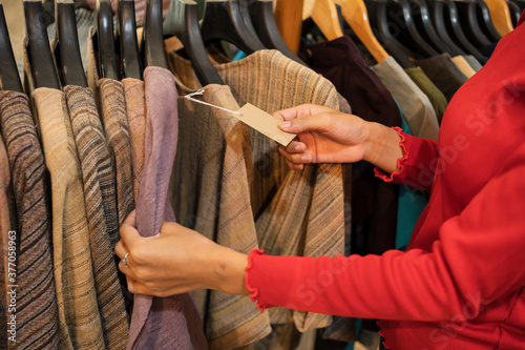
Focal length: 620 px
[request] How far is the point at 180,7 from me, looking through this camera in millimetres?
[reply] 1127 mm
[request] Which of the blank price tag @ 264,124 and the hanging garment @ 363,178 is the camera farther from?
[reply] The hanging garment
[request] How far back from the lens is the teal garment @ 407,207 in millimetres?
[reply] 1179 mm
[request] Guess how far the point at 60,209 is from the lens. Answer in millimetres.
[reply] 855 mm
[request] Need the closer of the point at 190,258 and the point at 381,240 to the camera.
[reply] The point at 190,258
[request] For the log: distance between the blank price tag @ 264,124 and the hanging garment @ 363,178 in millimetres?
[reply] 304 mm
